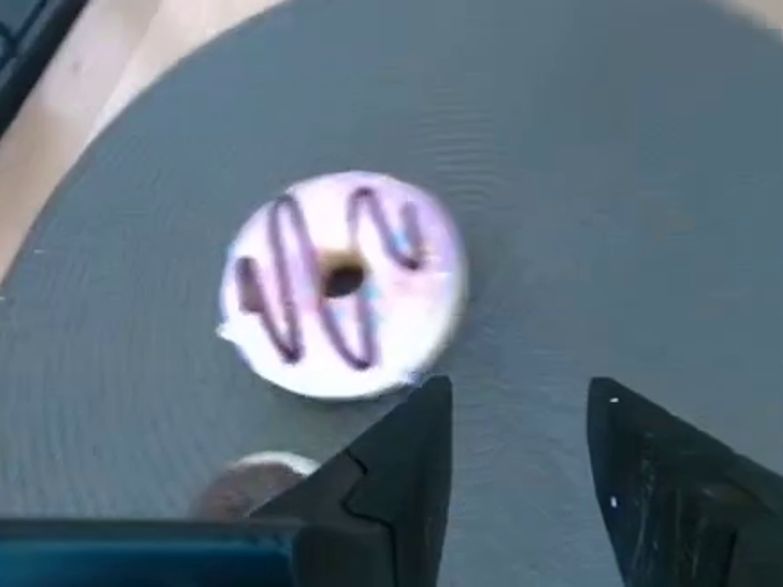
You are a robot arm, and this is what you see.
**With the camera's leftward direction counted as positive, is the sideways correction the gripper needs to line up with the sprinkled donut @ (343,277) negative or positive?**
Positive

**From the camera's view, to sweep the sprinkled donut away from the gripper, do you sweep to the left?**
Yes

